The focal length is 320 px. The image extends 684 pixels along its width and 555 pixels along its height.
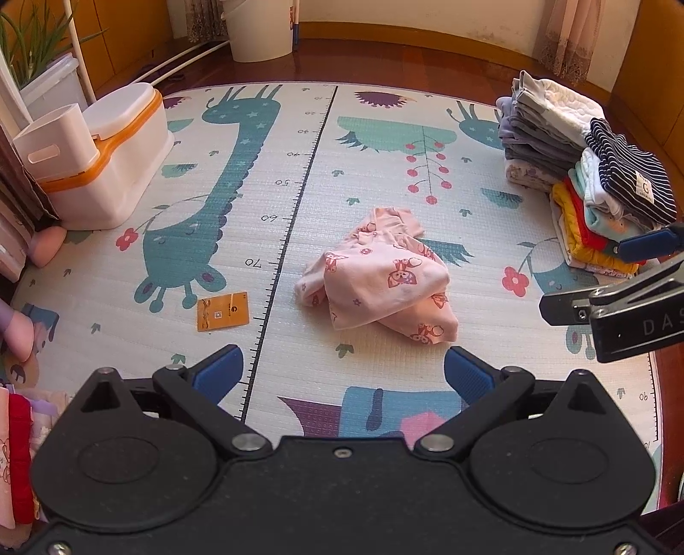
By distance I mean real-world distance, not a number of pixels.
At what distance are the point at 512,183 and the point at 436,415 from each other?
1.853 feet

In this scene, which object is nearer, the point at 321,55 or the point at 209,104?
the point at 209,104

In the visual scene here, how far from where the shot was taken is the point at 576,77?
3.328 feet

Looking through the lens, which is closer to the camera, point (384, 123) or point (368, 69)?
point (384, 123)

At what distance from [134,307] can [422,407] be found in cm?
50.3

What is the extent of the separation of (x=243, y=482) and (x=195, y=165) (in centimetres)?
78.5

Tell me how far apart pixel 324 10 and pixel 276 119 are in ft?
3.164

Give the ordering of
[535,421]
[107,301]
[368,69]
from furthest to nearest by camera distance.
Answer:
1. [368,69]
2. [107,301]
3. [535,421]

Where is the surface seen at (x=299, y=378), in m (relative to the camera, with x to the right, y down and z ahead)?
(-0.063, 0.144, 0.427)

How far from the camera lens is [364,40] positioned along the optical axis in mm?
1282

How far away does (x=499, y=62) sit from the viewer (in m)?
1.229

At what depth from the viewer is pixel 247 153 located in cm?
70.4

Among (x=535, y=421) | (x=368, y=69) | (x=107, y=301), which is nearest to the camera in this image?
(x=535, y=421)

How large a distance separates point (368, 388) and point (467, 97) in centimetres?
102.4

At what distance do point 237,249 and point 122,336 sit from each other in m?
0.265

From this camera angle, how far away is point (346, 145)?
0.717 m

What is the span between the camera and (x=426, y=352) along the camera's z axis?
0.449 m

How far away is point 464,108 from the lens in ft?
2.839

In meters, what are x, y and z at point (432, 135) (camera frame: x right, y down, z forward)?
(0.234, -0.370, 0.759)

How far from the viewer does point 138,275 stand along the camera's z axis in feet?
1.684

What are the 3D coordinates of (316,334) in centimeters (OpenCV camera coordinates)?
(-4.0, 8.7, 46.2)

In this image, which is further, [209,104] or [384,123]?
[209,104]

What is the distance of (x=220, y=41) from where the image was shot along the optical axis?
3.956 ft
